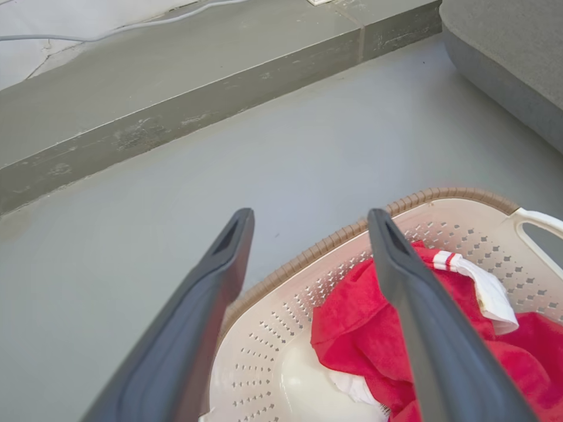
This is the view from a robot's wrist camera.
Compute the depth of the raised concrete step at (160, 117) in camera coordinates. (in inches) 18.5 inches.
Compute the depth of the spot at pixel (280, 186) in camera coordinates. (in inches) 17.1 inches.
Compute the depth of the spot at pixel (70, 324) in camera coordinates. (in inches) 14.9 inches.
Compute the depth of the spot at pixel (136, 315) in camera coordinates. (in inches) 14.6 inches.
